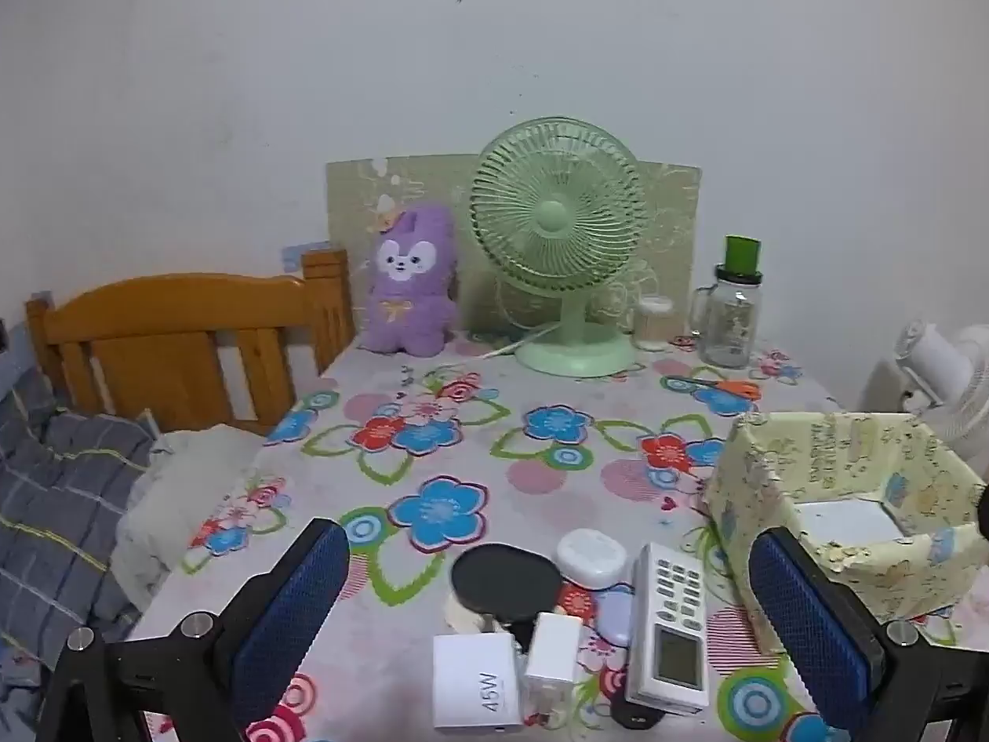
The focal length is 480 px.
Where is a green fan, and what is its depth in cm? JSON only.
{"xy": [556, 203], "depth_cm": 49.3}
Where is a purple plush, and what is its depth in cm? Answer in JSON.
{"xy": [412, 309], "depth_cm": 64.9}
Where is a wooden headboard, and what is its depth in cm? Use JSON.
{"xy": [150, 330], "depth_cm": 70.4}
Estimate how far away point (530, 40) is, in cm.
58.4
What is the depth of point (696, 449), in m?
0.476
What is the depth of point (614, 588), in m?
0.313
